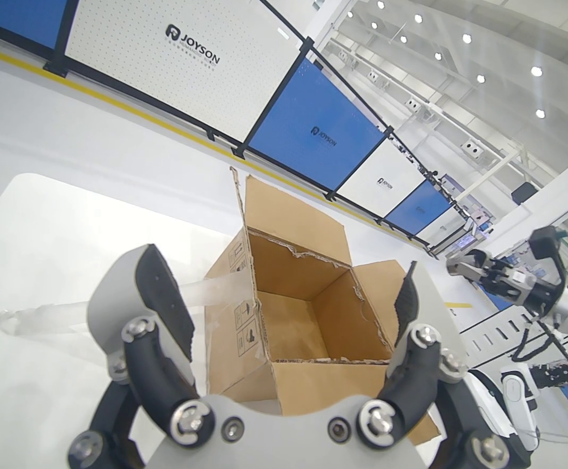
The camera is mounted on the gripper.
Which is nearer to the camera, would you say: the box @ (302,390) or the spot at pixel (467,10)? The nearer one is the box @ (302,390).
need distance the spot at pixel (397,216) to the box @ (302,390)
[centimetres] Straight line: 441.0 cm.
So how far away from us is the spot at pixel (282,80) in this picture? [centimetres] That's 227.1 cm.
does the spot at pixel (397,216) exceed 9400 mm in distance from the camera no
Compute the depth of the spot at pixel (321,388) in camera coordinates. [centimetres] About 30.6 cm from the camera.
